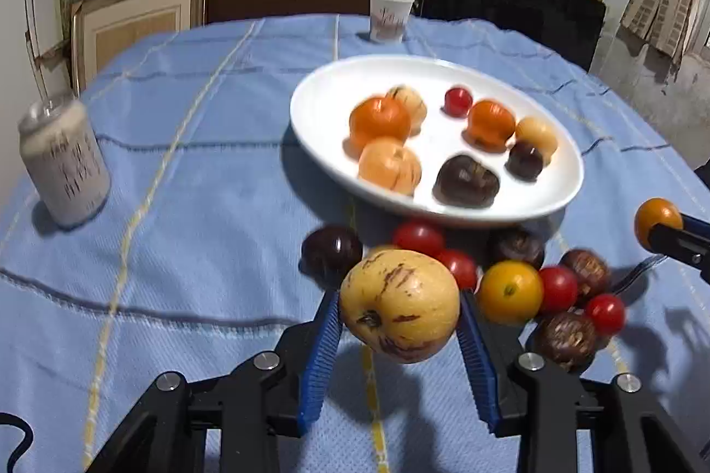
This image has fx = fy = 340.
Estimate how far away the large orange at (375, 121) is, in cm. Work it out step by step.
Physical size ≈ 4.5 cm
Opposite edges: (350, 128), (409, 114)
Size in the image = √((409 − 350)² + (128 − 114)²) = 61 px
Depth = focal length × physical size ÷ size in the image = 340 × 4.5 ÷ 61 = 25.1 cm
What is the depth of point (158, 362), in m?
0.13
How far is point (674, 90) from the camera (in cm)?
108.6
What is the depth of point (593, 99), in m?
0.48
